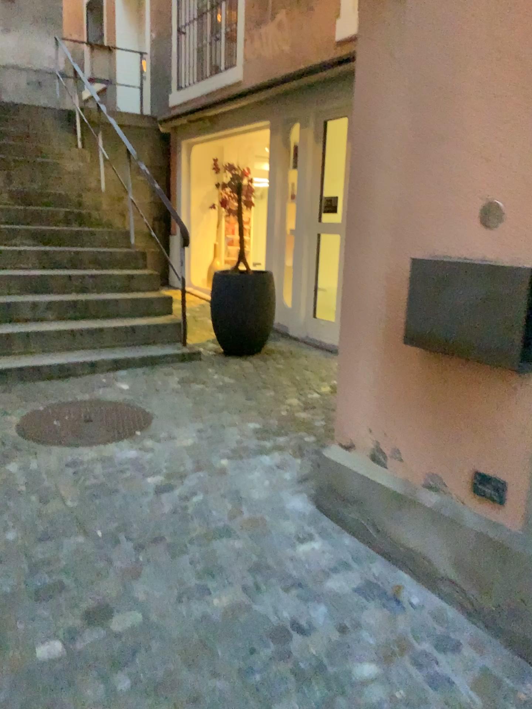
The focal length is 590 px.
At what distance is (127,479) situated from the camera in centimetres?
268

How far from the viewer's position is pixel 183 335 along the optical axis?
488 centimetres

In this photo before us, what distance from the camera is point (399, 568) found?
6.82ft

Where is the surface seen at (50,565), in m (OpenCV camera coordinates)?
(-0.74, 0.75, 2.04)

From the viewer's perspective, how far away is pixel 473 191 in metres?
1.76

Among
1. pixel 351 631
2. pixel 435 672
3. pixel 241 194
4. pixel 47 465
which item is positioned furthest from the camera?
pixel 241 194

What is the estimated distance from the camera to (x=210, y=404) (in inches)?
146

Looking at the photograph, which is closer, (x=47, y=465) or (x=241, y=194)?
(x=47, y=465)

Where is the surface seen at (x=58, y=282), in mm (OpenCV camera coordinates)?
(-1728, -537, 4934)

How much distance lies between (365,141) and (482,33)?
511 millimetres

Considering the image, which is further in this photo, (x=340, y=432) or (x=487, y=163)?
(x=340, y=432)

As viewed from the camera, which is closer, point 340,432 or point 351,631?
point 351,631

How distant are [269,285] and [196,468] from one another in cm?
228

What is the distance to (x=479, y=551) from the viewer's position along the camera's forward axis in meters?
1.79

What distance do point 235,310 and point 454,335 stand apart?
9.83ft

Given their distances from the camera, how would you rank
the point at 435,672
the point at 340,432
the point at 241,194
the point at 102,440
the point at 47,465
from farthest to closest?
1. the point at 241,194
2. the point at 102,440
3. the point at 47,465
4. the point at 340,432
5. the point at 435,672

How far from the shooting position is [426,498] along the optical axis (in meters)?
1.98

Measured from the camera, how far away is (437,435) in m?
1.95

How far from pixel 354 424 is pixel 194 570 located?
0.79 m

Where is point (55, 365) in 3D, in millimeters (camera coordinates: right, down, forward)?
(-1476, 133, 4160)

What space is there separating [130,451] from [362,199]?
67.5 inches

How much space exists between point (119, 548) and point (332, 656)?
87cm

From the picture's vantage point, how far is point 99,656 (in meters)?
1.65
